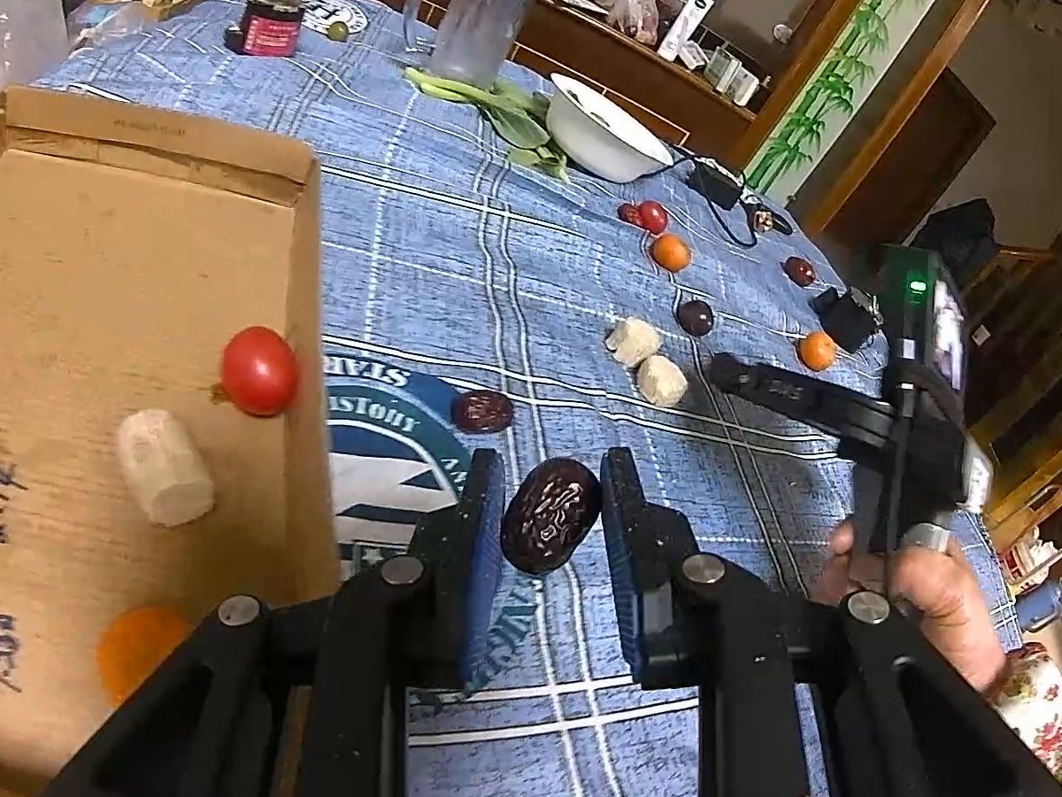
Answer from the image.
Determine the physical width of the date @ <557, 502>. Reply in plain English.
Just about 0.7 inches.
distance from the cardboard tray @ <110, 239> to the date @ <557, 502>? Reply in plain English.
About 9.2 inches, straight-line.
